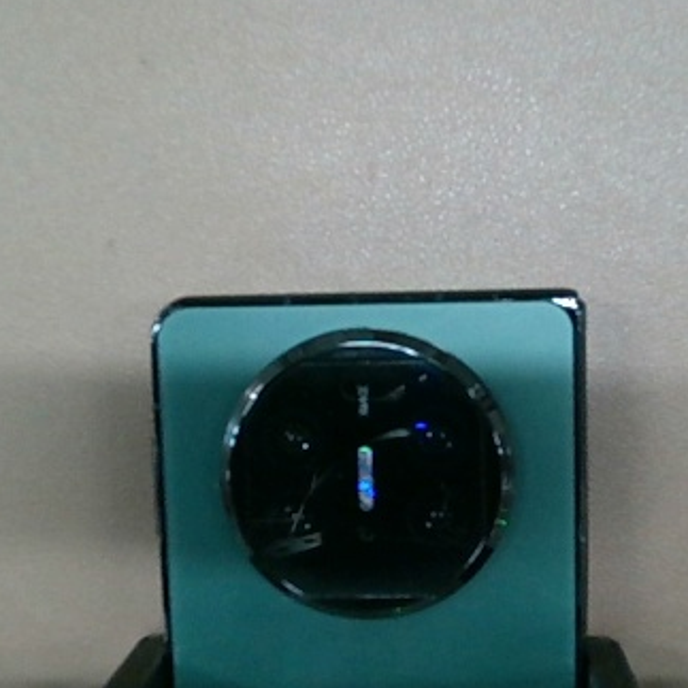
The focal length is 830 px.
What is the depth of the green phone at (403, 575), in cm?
13.1
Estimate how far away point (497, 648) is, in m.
0.13
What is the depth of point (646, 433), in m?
0.14
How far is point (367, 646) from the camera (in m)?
0.13
